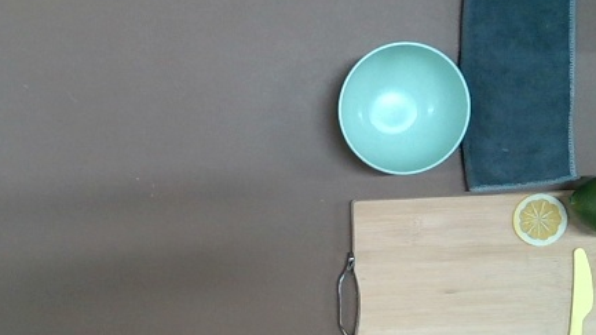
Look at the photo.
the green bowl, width 0.132 m
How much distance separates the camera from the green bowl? 0.577 m
